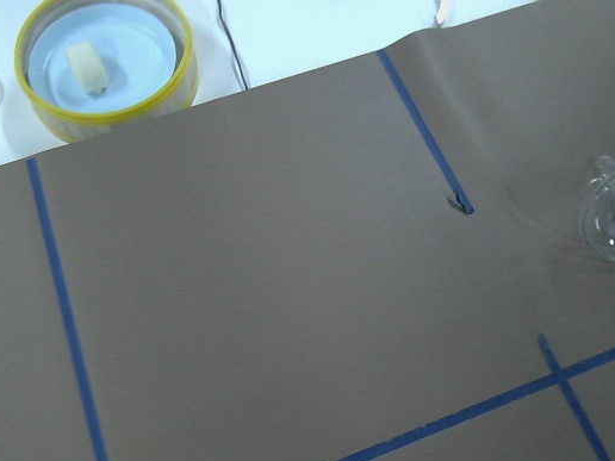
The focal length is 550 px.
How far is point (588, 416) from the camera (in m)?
0.480
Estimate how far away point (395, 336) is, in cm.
50.2
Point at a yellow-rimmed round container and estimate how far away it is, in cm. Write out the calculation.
Position in the image: (72, 124)
Opposite edges: (16, 70), (197, 70)
Span in pixels = 197 - 16 = 181 px
True span ~ 18.4 cm
Distance = focal length * true span / span in pixels = 550 * 18.4 / 181 = 55.9 cm
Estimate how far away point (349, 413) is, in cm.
47.8
